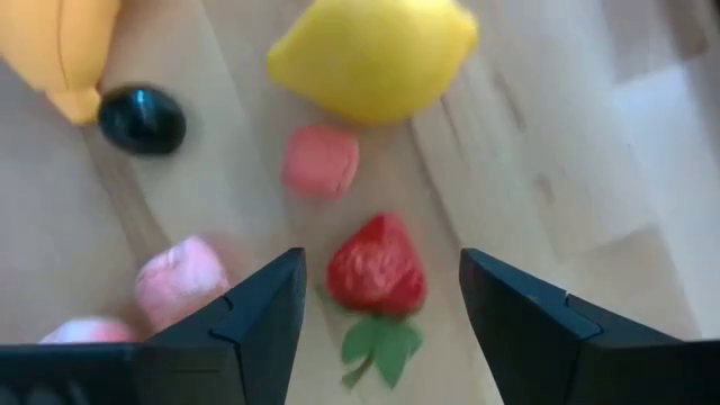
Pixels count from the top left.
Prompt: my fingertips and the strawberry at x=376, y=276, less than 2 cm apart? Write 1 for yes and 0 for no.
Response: 1

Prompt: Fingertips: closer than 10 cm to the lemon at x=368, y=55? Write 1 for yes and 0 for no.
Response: 1

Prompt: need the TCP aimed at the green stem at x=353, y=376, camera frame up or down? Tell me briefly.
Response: The answer is down.

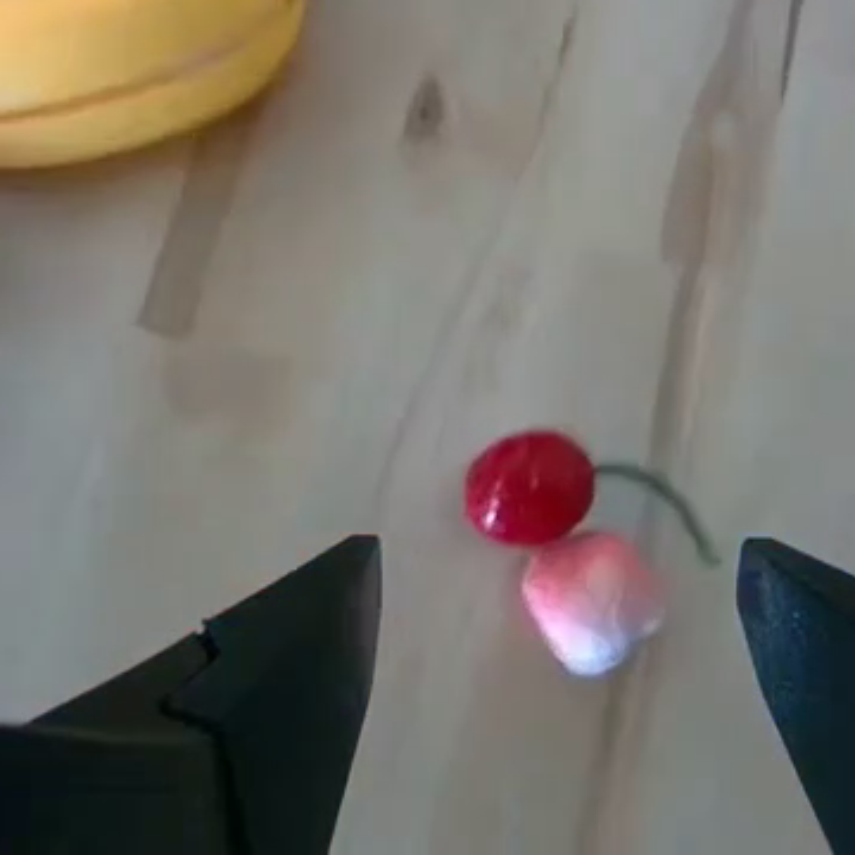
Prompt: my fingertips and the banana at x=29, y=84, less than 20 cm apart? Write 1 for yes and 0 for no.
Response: 1

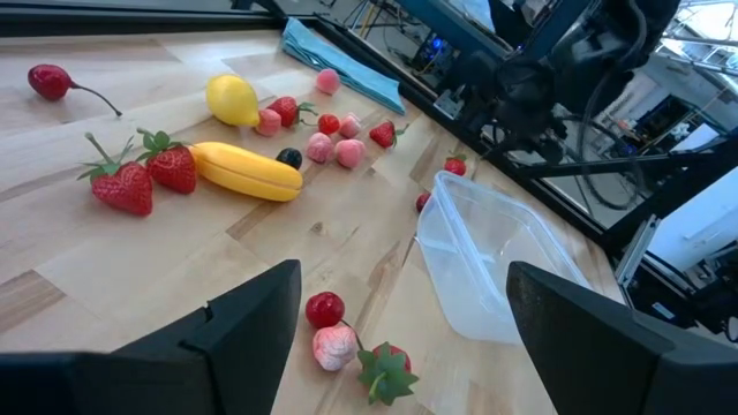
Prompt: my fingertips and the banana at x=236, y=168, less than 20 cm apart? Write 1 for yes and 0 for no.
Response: 0

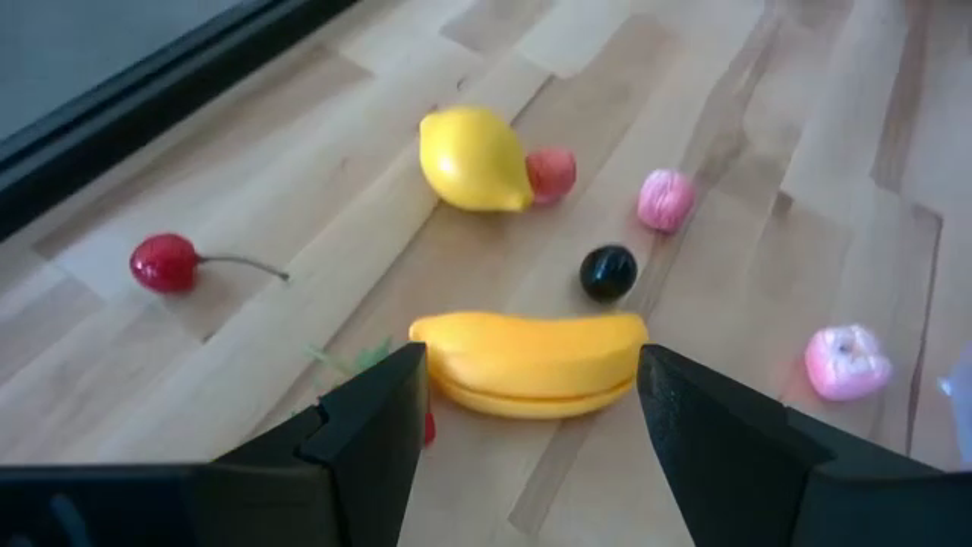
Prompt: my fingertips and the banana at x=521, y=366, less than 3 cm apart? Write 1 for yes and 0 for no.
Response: 0

